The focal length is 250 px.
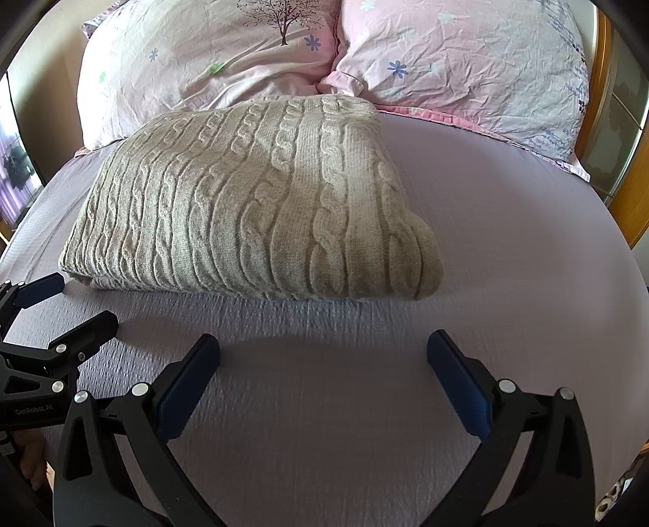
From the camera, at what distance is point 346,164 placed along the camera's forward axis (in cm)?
11.1

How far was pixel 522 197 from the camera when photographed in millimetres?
190

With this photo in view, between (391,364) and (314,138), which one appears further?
(314,138)

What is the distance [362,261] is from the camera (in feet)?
0.283

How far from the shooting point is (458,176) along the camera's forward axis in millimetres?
201

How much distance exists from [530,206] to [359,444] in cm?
25.1

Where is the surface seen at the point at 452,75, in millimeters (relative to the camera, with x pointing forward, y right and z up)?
(216, 163, 239)

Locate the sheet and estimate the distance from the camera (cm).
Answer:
[507, 243], 14.9 cm

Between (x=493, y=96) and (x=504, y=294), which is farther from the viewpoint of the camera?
(x=493, y=96)

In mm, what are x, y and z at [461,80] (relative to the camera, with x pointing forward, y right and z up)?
(218, 176, 236)

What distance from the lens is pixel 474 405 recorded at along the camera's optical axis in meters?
0.062

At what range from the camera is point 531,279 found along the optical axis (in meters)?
0.130

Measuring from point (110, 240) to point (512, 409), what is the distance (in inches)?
7.84

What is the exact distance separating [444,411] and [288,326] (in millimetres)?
86

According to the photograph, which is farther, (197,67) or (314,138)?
(197,67)

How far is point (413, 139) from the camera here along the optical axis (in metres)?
0.246

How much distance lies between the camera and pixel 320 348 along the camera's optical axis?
0.111m

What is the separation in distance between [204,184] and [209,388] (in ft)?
0.311
